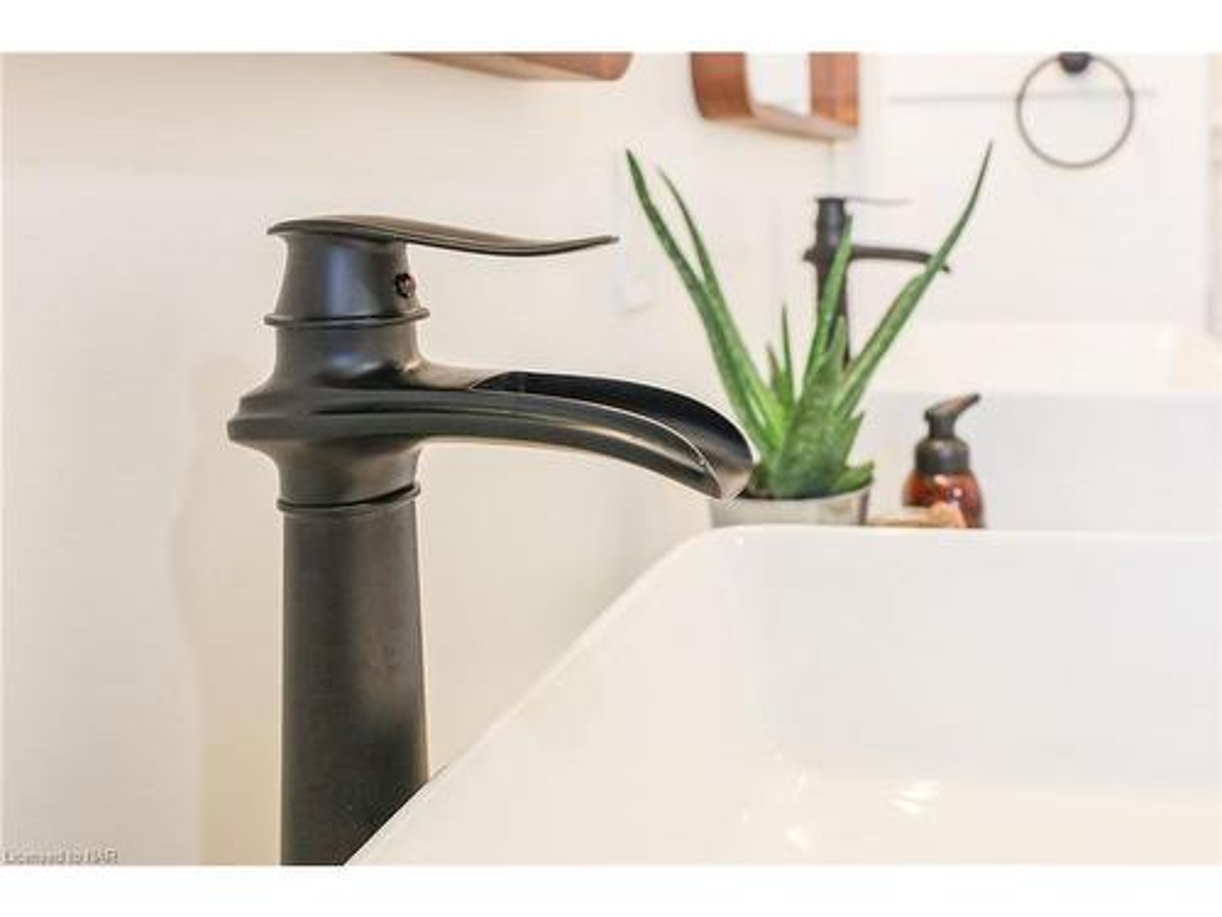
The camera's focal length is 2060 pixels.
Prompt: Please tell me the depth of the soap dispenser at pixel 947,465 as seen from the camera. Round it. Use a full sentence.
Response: From the lens, the soap dispenser at pixel 947,465 is about 6 ft away.

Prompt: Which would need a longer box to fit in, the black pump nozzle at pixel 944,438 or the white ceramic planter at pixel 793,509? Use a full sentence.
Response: Comparing the black pump nozzle at pixel 944,438 and the white ceramic planter at pixel 793,509, the one that measures more along its longest axis is the white ceramic planter.

